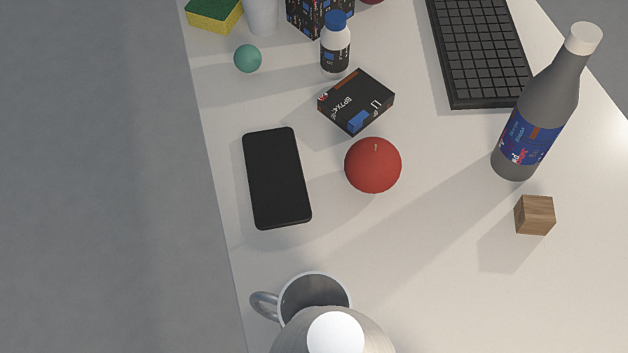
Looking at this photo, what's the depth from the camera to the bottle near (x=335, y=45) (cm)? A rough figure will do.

about 73 centimeters

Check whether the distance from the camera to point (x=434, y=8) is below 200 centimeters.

yes

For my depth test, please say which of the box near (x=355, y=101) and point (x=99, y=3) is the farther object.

point (x=99, y=3)

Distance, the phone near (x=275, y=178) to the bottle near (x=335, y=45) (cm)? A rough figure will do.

about 21 centimeters

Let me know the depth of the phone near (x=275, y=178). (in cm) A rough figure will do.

about 68 centimeters

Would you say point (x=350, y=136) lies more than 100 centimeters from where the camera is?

no

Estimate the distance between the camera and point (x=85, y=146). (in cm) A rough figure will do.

about 189 centimeters

